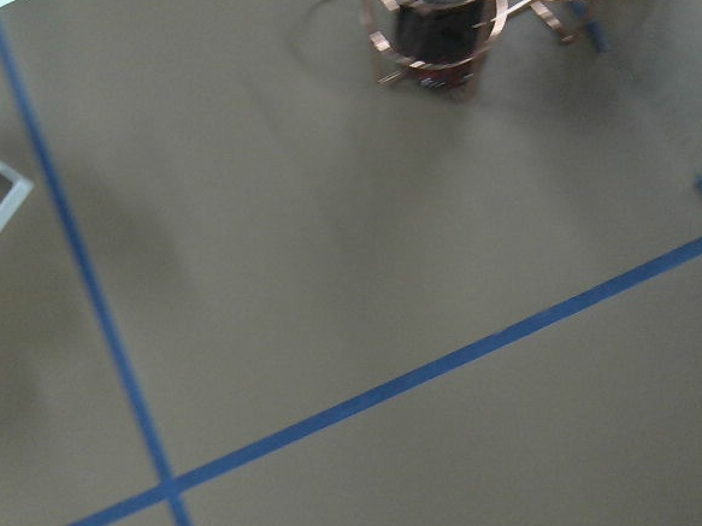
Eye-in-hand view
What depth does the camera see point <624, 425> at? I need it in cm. 33.6 centimeters from the camera.
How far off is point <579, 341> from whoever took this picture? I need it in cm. It's about 34.7 centimeters away.
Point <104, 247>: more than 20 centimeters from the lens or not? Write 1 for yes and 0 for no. 1
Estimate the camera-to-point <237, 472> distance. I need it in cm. Somewhere near 35.0 centimeters.
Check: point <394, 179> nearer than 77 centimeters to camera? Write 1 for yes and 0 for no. 1
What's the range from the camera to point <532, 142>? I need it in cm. It's about 37.5 centimeters away.
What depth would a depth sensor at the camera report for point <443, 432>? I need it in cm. Maybe 34.4 centimeters.
